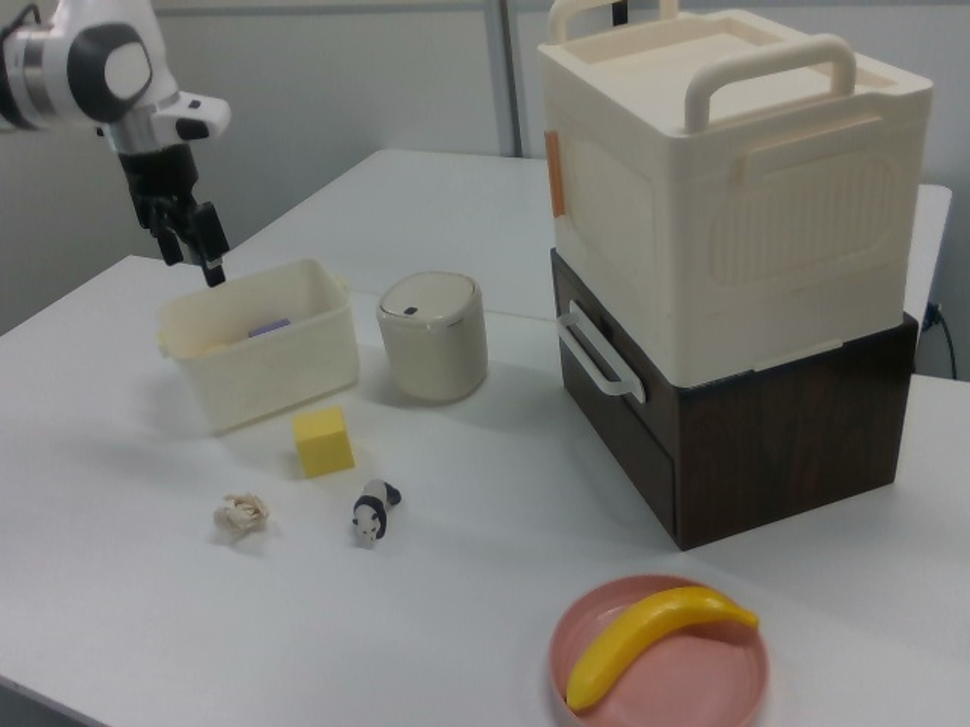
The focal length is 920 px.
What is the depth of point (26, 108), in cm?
85.6
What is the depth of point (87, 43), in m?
0.834
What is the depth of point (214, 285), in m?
1.068
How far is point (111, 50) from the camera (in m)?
0.848
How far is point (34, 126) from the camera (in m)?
0.887
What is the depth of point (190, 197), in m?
1.022
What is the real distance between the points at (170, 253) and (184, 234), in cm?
9.7
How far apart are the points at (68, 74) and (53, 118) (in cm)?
5.7
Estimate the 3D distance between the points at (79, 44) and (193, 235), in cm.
25.4
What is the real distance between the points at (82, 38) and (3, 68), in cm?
7.8
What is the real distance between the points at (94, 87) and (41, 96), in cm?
4.9
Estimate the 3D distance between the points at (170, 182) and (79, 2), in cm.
20.2
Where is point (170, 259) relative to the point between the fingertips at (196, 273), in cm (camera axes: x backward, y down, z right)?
-1.8, -1.8, -3.7
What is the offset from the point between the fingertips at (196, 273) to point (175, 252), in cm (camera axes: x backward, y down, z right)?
-2.0, -2.8, -3.2
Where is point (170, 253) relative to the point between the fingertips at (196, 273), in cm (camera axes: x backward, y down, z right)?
-1.6, -2.5, -3.6
